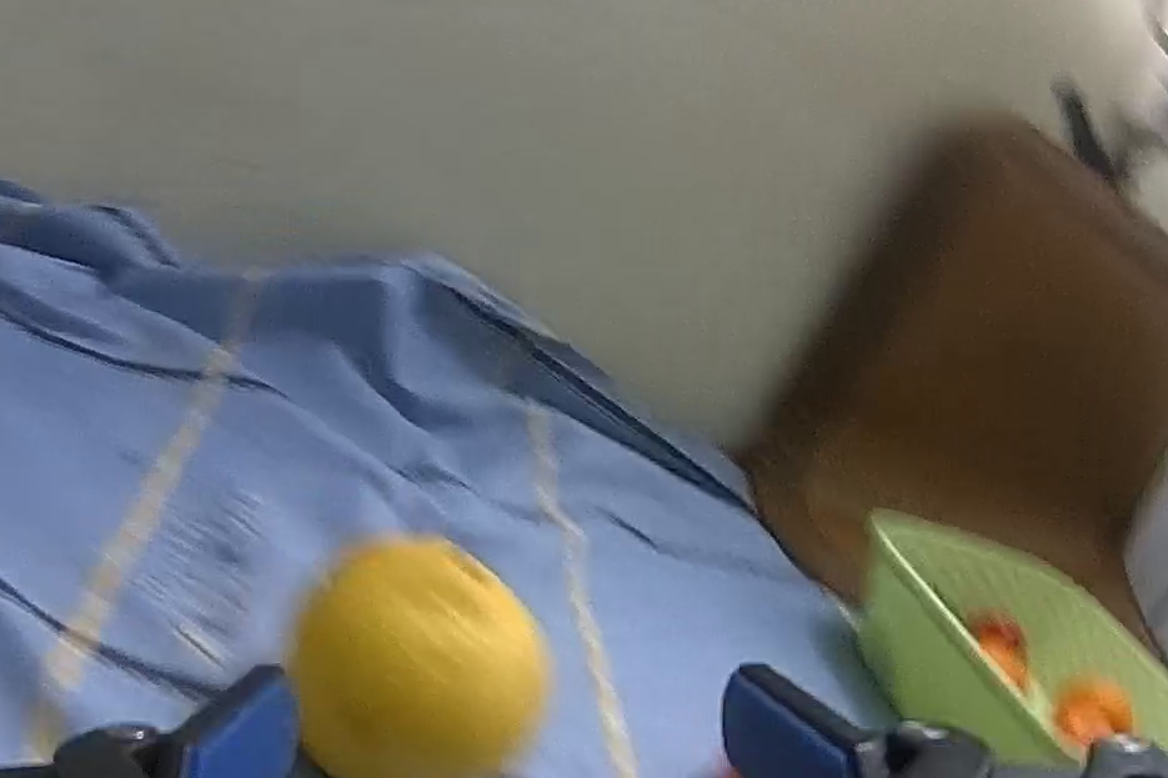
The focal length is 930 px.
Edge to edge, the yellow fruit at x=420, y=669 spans 6.3 cm.
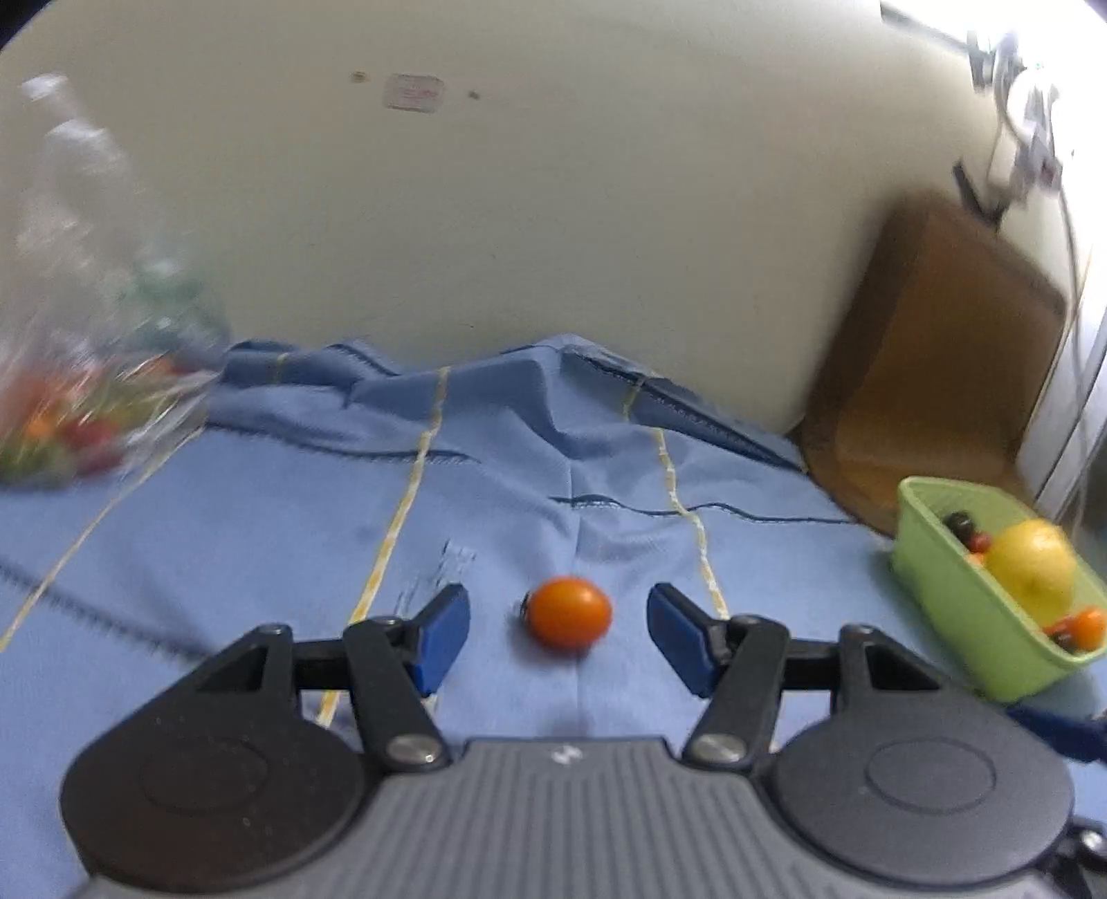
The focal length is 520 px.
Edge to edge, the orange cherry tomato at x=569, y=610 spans 3.0 cm.
